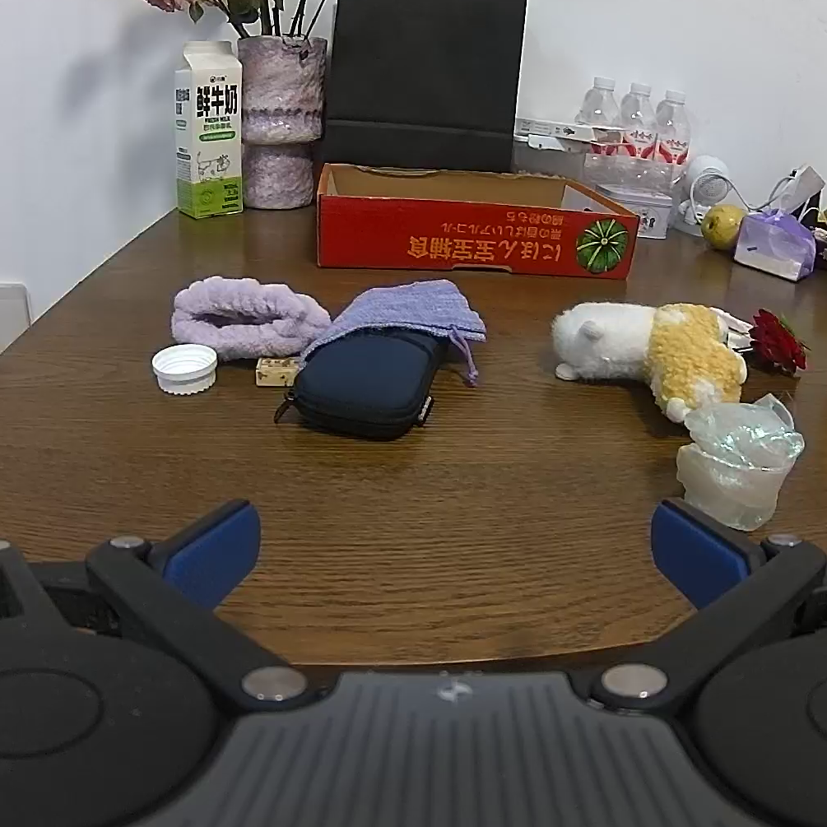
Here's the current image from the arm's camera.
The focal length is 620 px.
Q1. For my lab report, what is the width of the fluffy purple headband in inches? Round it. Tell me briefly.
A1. The span of the fluffy purple headband from edge to edge is 2 inches.

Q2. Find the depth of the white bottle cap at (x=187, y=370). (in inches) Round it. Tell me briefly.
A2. From the lens, the white bottle cap at (x=187, y=370) is about 13 inches away.

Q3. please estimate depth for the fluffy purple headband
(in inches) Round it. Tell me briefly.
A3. The depth of the fluffy purple headband is 15 inches.

